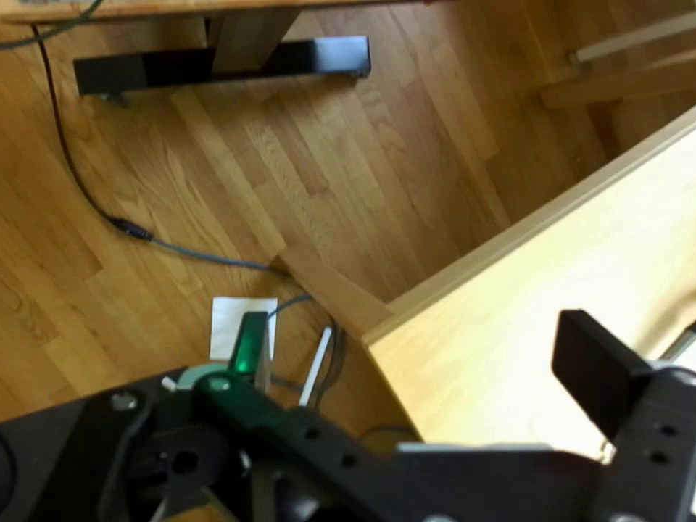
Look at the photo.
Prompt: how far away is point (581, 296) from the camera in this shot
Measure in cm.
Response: It's 71.7 cm away.

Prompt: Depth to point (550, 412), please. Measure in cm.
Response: 74.3 cm.

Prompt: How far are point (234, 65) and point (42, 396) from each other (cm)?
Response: Around 89.7 cm, point to point.

